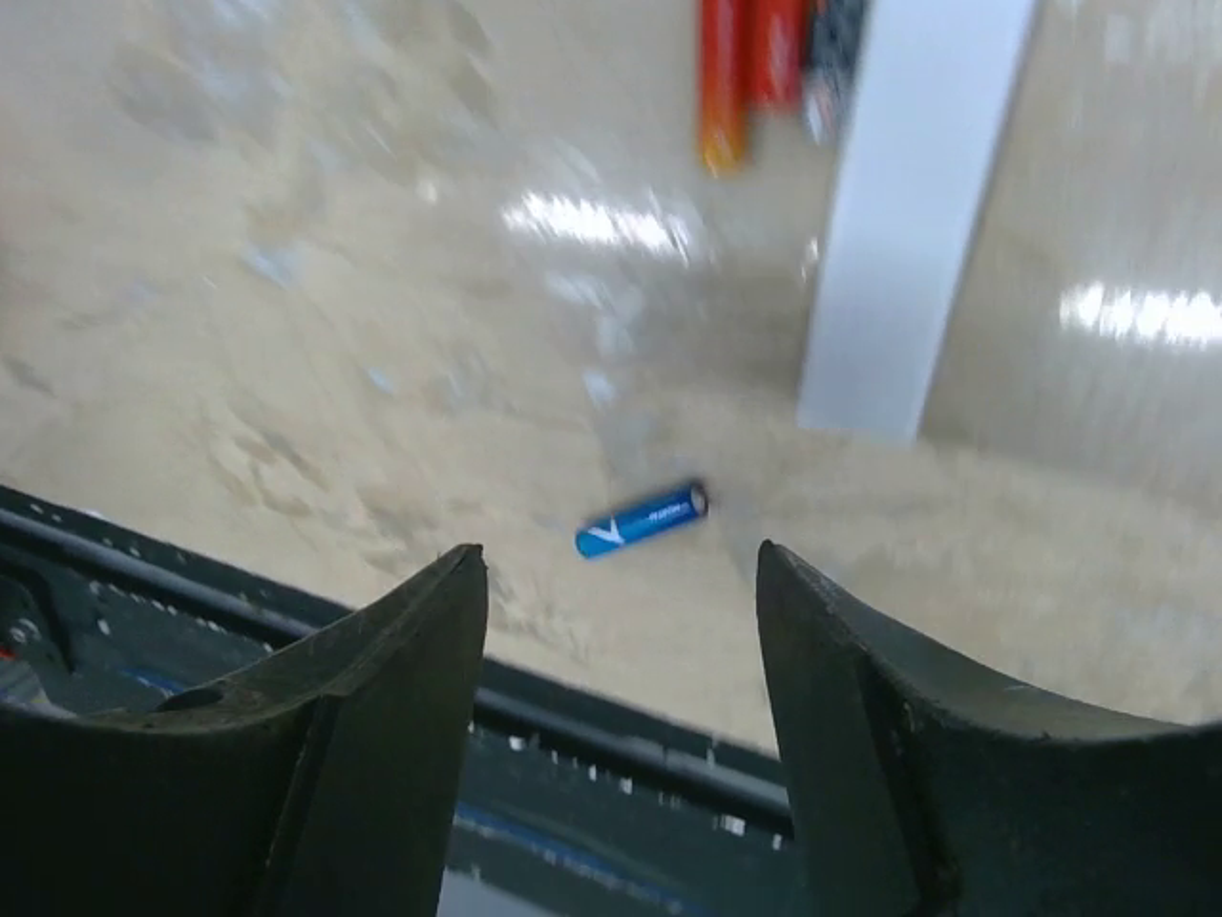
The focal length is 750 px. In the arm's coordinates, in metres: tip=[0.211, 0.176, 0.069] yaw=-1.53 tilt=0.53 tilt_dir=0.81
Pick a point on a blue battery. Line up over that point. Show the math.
Blue battery: pixel (676, 507)
Where the gripper would land: (711, 429)
Error right in the image: about -0.007 m
Error up in the image: about -0.024 m
Image right, in the arm's axes = (cos(yaw), sin(yaw)) = (cos(-1.53), sin(-1.53)) = (0.041, -0.999)
Image up, in the arm's axes = (-sin(yaw), cos(yaw)) = (0.999, 0.041)
Move = error right * image right + error up * image up = -0.007 * (0.041, -0.999) + (-0.024) * (0.999, 0.041) = (-0.024, 0.006) m
New position = tip + move = (0.211, 0.176) + (-0.024, 0.006) = (0.187, 0.182) m
Distance to move = sqrt((-0.024)^2 + 0.006^2) = 0.025 m
Lined up before the move (within 0.02 m)? 0.025 >= 0.02, so no
